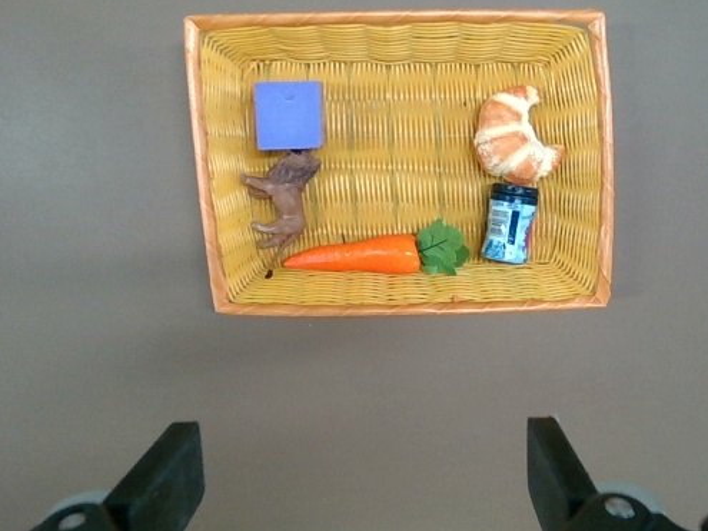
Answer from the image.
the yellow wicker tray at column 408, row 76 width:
394 mm
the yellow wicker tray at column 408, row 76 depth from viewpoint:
574 mm
